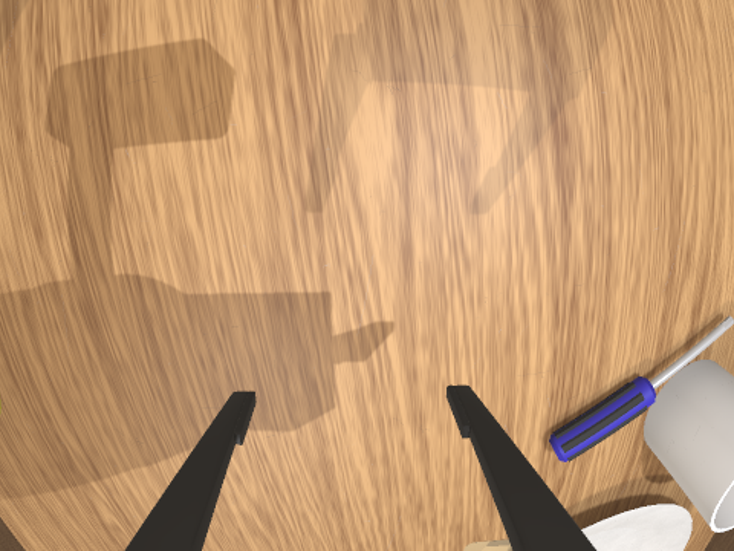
the mug seen at x=721, y=443 distance from lens:
0.18 metres
the screwdriver seen at x=621, y=406 depth estimate:
0.23 metres
distance camera to the surface at x=259, y=394:
0.24 metres
